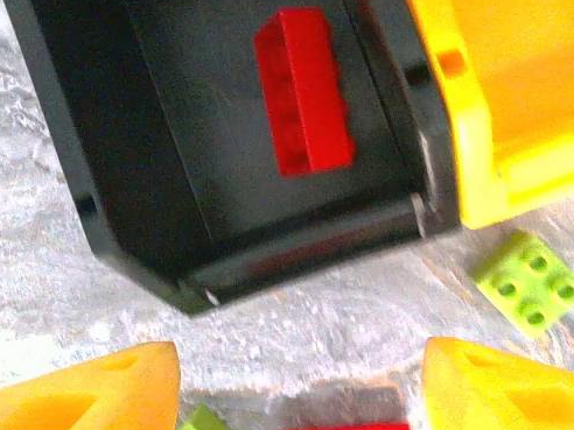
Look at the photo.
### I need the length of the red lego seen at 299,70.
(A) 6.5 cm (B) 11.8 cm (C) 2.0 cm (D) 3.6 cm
(A) 6.5 cm

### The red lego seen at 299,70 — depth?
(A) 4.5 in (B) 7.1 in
(B) 7.1 in

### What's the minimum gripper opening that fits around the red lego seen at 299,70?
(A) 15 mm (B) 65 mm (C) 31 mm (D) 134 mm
(C) 31 mm

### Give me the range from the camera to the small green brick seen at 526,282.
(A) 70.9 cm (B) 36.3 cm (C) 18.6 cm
(C) 18.6 cm

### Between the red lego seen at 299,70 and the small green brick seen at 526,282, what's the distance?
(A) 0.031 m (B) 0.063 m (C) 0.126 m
(C) 0.126 m

